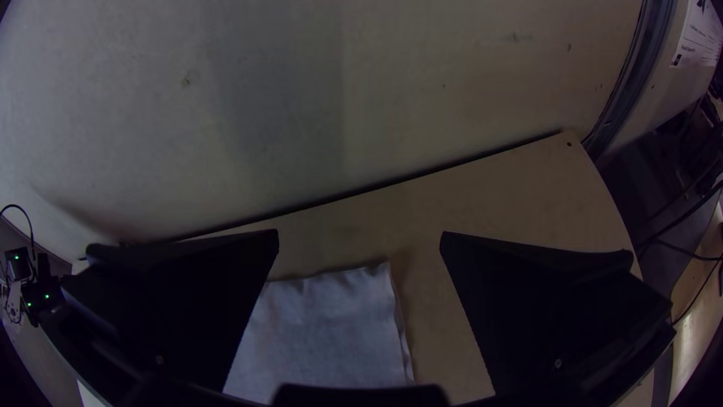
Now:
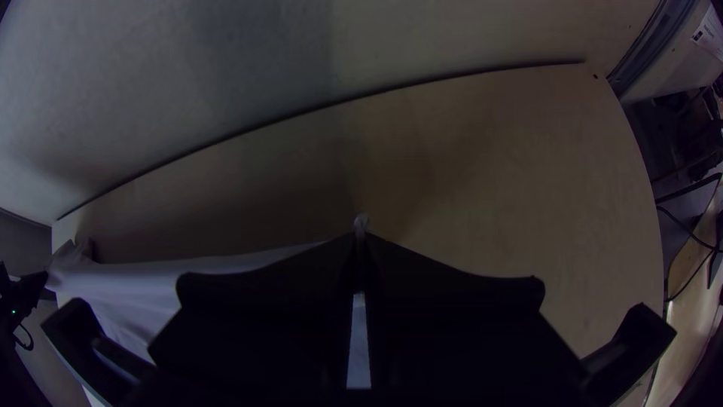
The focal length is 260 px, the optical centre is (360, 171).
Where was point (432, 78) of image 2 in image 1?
[422, 171]
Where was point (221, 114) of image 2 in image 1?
[254, 201]
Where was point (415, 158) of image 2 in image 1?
[407, 240]
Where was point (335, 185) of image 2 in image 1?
[346, 261]
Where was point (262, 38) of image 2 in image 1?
[288, 150]
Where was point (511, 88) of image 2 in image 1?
[487, 173]
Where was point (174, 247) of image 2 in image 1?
hidden
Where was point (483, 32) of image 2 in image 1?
[460, 131]
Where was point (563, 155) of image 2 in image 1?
[533, 224]
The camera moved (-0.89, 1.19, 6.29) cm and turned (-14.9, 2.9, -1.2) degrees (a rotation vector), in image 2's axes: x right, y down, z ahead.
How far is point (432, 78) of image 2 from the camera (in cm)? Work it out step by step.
Same point in image 1: (422, 171)
Lens distortion: too large to triangulate
Estimated depth ≈ 21.8 cm
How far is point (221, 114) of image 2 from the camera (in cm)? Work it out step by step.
Same point in image 1: (254, 201)
Lens distortion: too large to triangulate
Estimated depth ≈ 21.2 cm
